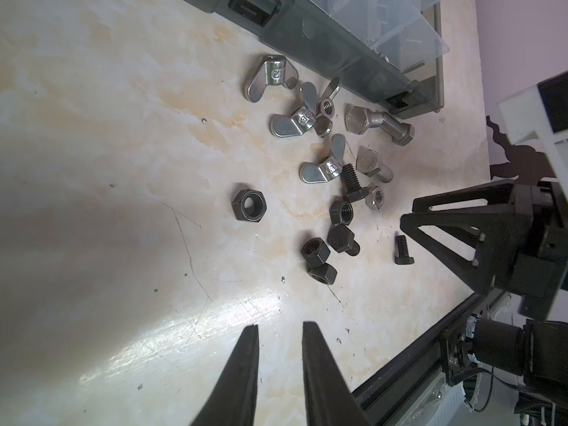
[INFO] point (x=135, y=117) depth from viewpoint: 12.8 centimetres.
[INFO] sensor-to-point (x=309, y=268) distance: 20.5 centimetres.
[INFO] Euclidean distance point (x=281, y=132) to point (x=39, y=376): 18.5 centimetres.
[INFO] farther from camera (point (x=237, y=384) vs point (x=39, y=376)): Point (x=39, y=376).
